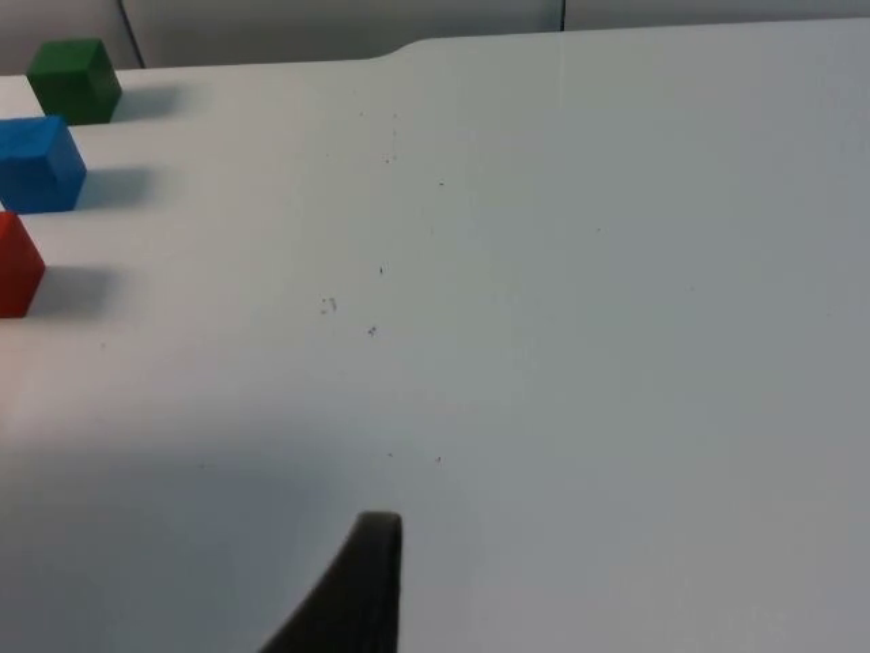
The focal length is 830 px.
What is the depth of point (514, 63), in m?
0.717
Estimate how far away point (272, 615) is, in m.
0.403
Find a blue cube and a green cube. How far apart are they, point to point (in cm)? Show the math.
Blue cube: pixel (41, 165), depth ≈ 58.8 cm
Green cube: pixel (74, 79), depth ≈ 66.2 cm
Difference across the image ≈ 8.4 cm
Depth difference = 66.2 - 58.8 = 7.4 cm
Straight-line distance = √(difference across the image² + depth difference²) = √(8.4² + 7.4²) = 11.2 cm
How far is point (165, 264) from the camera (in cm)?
57.6
